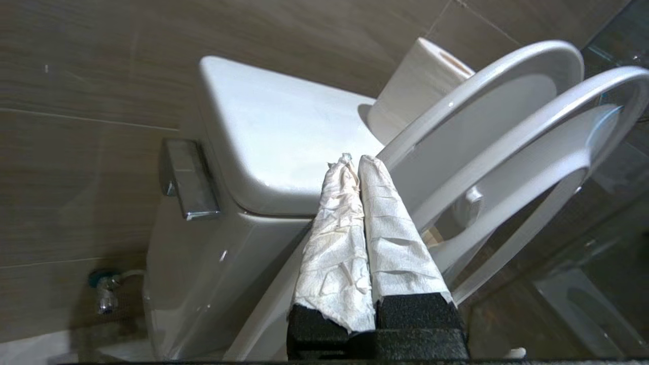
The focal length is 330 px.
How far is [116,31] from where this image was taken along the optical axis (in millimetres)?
338

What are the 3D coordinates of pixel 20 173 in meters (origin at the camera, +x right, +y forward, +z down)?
(-0.375, 0.402, -0.017)

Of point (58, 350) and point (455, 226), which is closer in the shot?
point (455, 226)

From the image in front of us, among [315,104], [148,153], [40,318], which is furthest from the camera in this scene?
[40,318]

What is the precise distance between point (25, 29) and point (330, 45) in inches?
13.19

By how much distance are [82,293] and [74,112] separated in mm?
407

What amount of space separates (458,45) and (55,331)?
0.968 m

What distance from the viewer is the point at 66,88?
356 mm

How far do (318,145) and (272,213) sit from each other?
8.2cm

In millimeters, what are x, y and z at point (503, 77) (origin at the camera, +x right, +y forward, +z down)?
(127, 227, -77)

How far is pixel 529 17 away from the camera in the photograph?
0.600 meters

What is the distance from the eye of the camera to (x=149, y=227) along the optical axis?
1.843 ft

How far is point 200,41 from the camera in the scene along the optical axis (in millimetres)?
382

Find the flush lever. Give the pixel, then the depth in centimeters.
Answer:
(184,177), 24.6 centimeters

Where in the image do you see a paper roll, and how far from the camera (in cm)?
(416, 85), 31.8 cm

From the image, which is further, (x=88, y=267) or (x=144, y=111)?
(x=88, y=267)

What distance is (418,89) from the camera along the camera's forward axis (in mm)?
317

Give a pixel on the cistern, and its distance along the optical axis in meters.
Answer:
(274, 132), 0.269 meters

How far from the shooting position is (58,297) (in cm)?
59.8

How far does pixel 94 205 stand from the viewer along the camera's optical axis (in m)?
0.482
